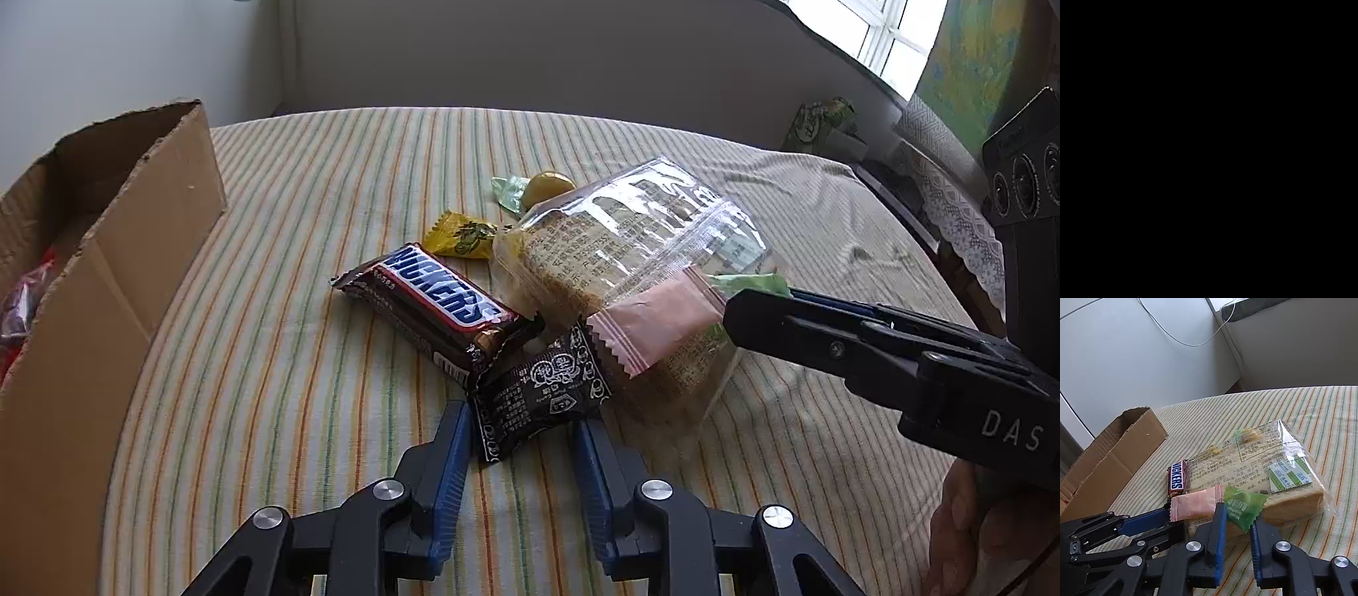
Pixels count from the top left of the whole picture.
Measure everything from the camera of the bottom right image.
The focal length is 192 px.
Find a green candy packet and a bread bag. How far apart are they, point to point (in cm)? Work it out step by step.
Green candy packet: at (1241, 505), depth ≈ 11.2 cm
Bread bag: at (1265, 476), depth ≈ 13.8 cm
Offset across the image ≈ 2.4 cm
Depth offset = 13.8 − 11.2 = 2.6 cm
Distance = √(offset across the image² + depth offset²) = √(2.4² + 2.6²) = 3.5 cm
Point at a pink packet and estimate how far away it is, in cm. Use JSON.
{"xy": [1193, 507], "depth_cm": 13.6}
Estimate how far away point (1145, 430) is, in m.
0.29
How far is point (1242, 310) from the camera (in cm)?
53.9
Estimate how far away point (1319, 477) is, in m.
0.12
